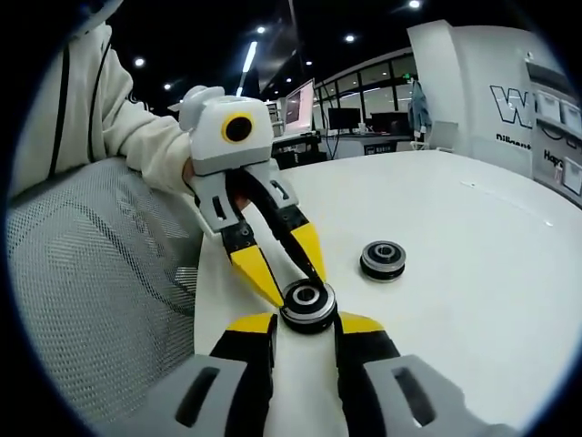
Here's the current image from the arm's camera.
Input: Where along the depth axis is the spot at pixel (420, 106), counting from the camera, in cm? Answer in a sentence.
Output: In camera coordinates, the spot at pixel (420, 106) has a depth of 169.4 centimetres.
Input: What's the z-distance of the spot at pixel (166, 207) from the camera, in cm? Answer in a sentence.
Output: Seen from the camera, the spot at pixel (166, 207) lies at a depth of 24.9 centimetres.
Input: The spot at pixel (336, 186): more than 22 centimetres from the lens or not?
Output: Yep
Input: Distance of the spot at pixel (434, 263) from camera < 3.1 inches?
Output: Nope
